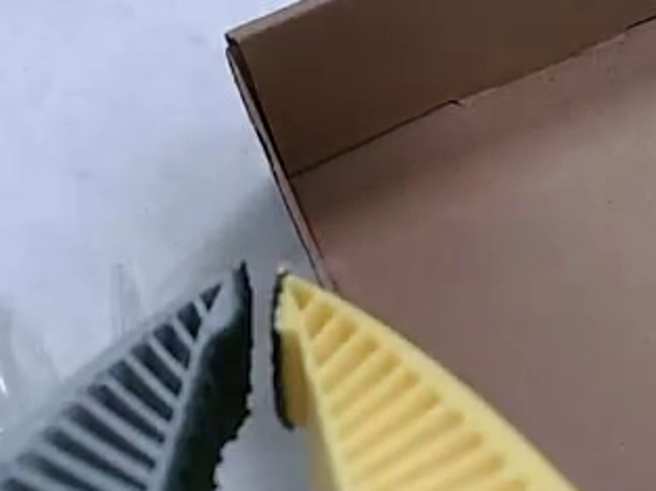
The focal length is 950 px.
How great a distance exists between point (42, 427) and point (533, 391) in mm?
148

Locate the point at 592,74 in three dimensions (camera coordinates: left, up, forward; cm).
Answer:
(-7.4, 4.8, 26.6)

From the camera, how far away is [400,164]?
0.264 m

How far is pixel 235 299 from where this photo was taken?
13.2cm

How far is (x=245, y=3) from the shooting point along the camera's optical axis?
31.4 cm

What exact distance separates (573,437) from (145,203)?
135mm

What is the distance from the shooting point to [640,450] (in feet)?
0.717

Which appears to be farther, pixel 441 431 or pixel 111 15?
pixel 111 15

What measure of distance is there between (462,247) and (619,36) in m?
0.080

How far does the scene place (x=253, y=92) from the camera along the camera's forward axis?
0.229 meters

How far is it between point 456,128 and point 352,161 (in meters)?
0.031

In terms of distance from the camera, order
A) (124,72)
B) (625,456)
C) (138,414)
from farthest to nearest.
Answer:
(124,72)
(625,456)
(138,414)

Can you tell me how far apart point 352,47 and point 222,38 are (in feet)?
0.281

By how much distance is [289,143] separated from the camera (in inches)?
10.05

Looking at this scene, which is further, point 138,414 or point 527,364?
point 527,364

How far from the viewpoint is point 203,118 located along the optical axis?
0.962ft

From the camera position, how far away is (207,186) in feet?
0.919

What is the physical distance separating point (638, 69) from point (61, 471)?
213 mm

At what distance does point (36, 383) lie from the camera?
253 millimetres

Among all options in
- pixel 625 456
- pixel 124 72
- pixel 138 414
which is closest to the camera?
pixel 138 414

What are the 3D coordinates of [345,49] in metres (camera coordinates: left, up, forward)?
(-0.005, 0.049, 0.235)

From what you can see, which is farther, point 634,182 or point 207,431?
point 634,182

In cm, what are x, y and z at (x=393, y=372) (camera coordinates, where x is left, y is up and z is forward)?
(-0.8, -1.5, 11.7)
